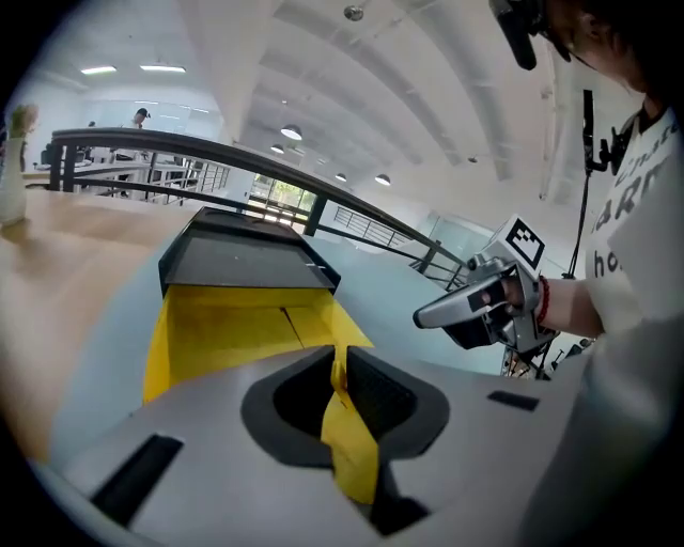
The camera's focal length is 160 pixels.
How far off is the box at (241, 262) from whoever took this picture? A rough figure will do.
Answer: About 7 inches from the camera.
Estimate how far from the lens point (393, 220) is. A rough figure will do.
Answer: Close to 44 inches.
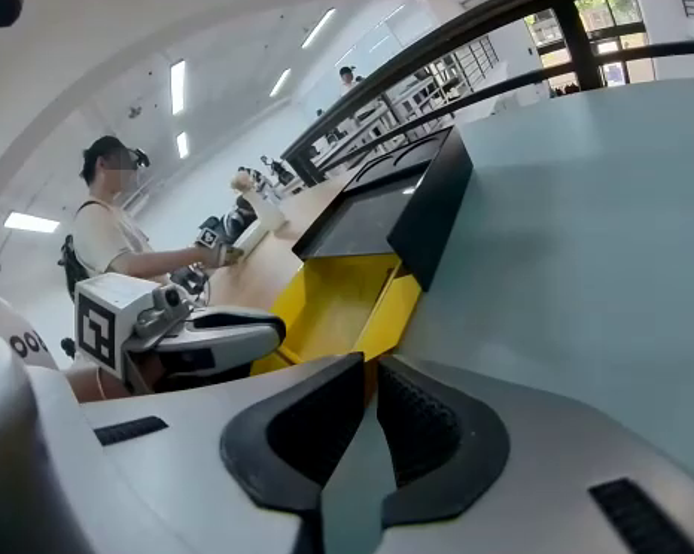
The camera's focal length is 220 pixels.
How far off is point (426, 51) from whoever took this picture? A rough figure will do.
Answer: About 16 inches from the camera.
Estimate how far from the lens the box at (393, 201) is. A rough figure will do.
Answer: Close to 10 inches.
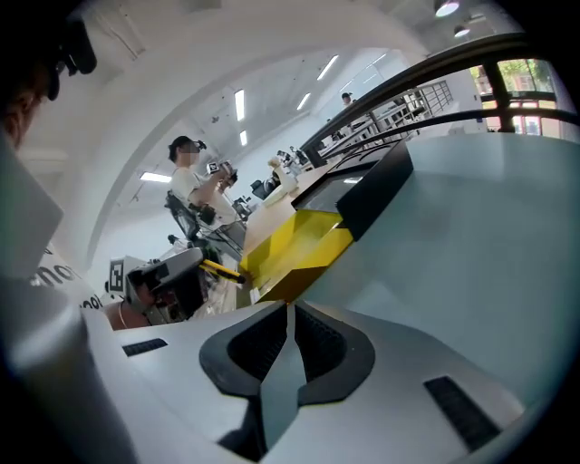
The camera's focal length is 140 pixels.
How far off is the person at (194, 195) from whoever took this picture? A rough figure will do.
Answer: About 31 inches from the camera.
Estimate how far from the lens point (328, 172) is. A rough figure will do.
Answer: Close to 14 inches.
